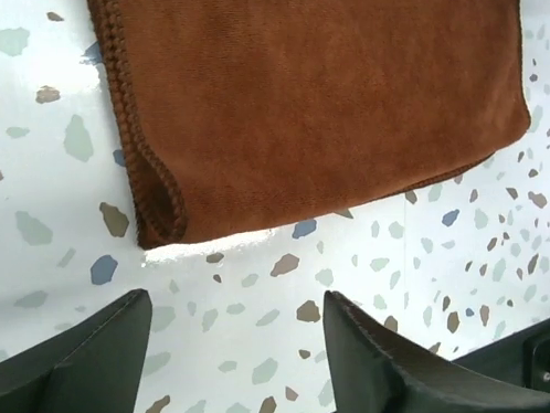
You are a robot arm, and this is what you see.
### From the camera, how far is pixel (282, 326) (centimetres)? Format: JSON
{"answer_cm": 27.0}

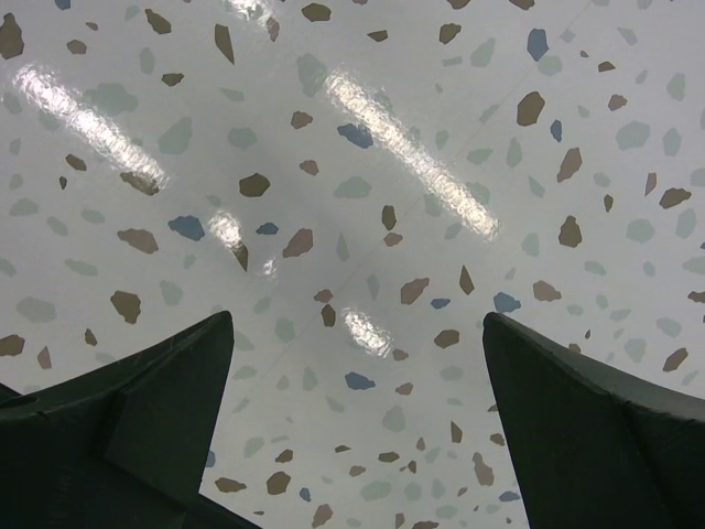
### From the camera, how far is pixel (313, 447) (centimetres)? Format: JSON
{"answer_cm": 27.8}

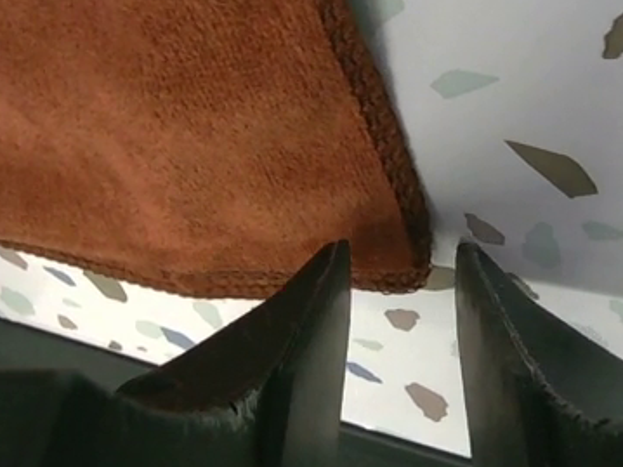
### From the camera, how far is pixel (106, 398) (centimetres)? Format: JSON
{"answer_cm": 4.2}

